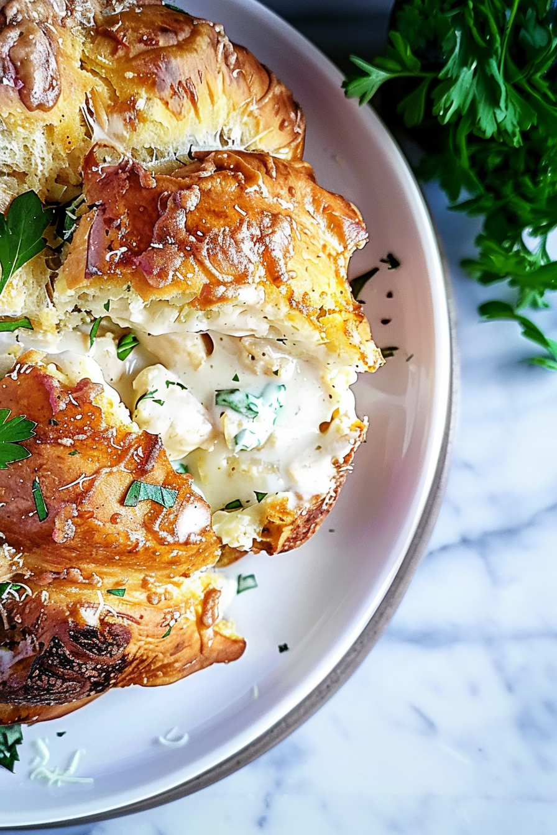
| camera depth of the parsley leaf @ x=150, y=493 | 12 inches. |
| the surface at x=186, y=282 camera depth | 12 inches. |
| d(the pull-apart bread roll @ x=248, y=325, the parsley leaf @ x=150, y=493) | 2 inches. |
| range to the pull-apart bread roll @ x=248, y=325 | 13 inches. |
| the surface at x=553, y=507 range from camera | 18 inches. |
| the surface at x=418, y=667 camera range | 17 inches. |
